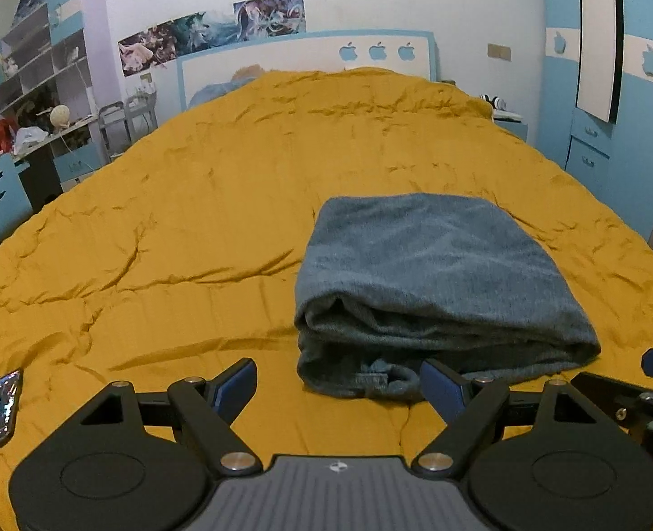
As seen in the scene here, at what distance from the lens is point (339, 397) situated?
226 mm

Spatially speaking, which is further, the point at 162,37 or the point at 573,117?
the point at 162,37

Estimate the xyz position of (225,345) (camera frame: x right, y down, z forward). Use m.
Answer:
(-0.092, 0.071, 0.289)

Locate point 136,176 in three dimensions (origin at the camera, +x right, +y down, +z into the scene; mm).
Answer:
(-558, -268, 855)

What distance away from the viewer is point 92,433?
0.058m

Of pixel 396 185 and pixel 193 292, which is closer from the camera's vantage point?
pixel 193 292

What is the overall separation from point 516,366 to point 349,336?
13.3 centimetres

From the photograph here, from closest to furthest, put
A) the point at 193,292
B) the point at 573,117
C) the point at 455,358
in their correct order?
1. the point at 455,358
2. the point at 193,292
3. the point at 573,117

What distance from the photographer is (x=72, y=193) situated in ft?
2.484

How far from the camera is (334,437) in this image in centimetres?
19.3

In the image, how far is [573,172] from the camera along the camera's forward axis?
152.9 centimetres

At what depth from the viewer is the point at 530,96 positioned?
172.0 centimetres

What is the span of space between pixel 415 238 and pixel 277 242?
239 mm

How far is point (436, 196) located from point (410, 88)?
1.172 meters

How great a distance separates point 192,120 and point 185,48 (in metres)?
0.964

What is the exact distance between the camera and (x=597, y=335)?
0.232m

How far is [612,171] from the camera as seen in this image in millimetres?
1184

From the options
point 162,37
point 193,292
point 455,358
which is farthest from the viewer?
point 162,37

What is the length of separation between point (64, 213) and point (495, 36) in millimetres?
2303

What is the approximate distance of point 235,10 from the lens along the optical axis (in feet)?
5.103

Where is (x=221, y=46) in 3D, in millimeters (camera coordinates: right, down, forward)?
(-647, -1352, 1683)

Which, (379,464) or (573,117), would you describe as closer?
(379,464)

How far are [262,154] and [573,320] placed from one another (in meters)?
0.857
